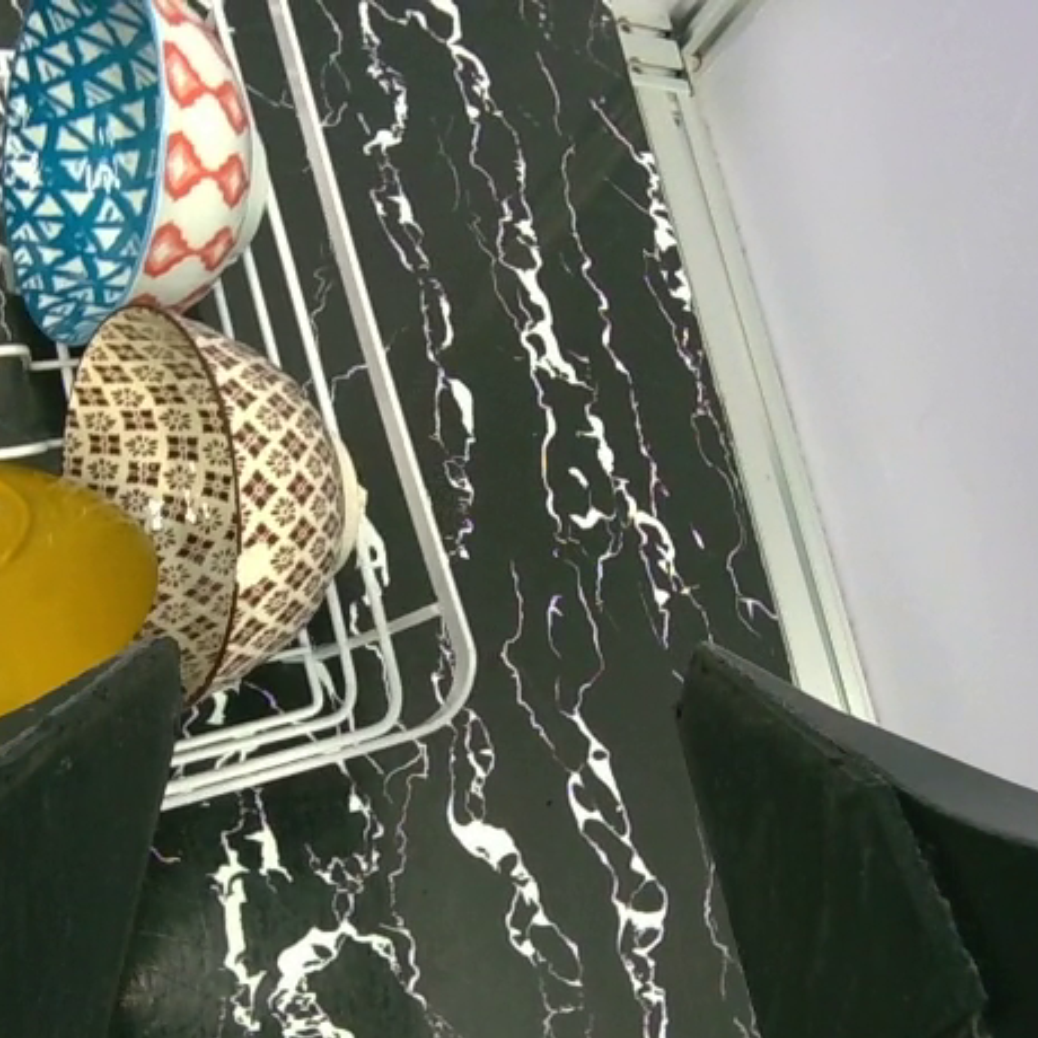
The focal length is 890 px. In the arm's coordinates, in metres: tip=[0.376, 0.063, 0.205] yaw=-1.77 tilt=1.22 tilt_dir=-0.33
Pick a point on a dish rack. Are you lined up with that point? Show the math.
Dish rack: at (229, 754)
Going straight down, the gripper lands at: (244, 767)
Error right in the picture: about -0.005 m
Error up in the picture: about 0.005 m
Picture right, in the arm's axes = (cos(yaw), sin(yaw)) = (cos(-1.77), sin(-1.77)) = (-0.198, -0.980)
Picture up, in the arm's axes = (-sin(yaw), cos(yaw)) = (0.980, -0.198)
Move = error right * picture right + error up * picture up = -0.005 * (-0.198, -0.980) + 0.005 * (0.980, -0.198) = (0.006, 0.004) m
Target = tip + move = (0.376, 0.063) + (0.006, 0.004) = (0.382, 0.067) m
Length of the move = sqrt(0.006^2 + 0.004^2) = 0.007 m
Lined up (within 0.02 m)? 0.007 < 0.02, so yes
